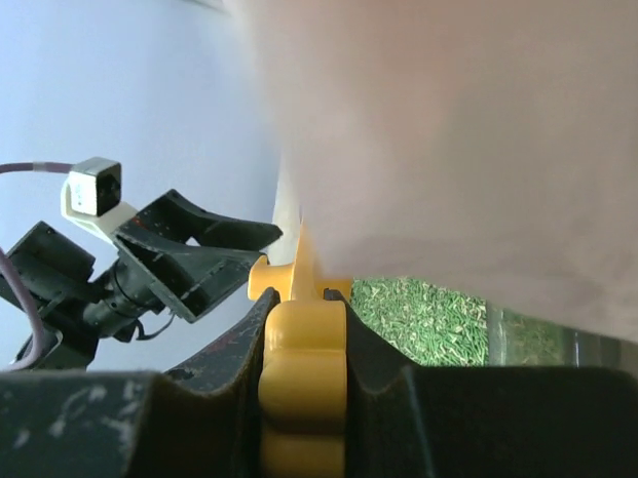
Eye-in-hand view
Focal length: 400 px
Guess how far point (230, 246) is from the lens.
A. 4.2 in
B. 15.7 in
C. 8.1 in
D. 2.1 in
B. 15.7 in
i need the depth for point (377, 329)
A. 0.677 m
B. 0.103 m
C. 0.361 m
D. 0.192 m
C. 0.361 m
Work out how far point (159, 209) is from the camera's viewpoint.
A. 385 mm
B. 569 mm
A. 385 mm
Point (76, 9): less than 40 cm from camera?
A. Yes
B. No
B. No
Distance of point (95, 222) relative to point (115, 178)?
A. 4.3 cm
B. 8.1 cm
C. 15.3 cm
A. 4.3 cm
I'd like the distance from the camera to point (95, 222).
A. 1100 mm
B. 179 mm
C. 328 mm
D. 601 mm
C. 328 mm
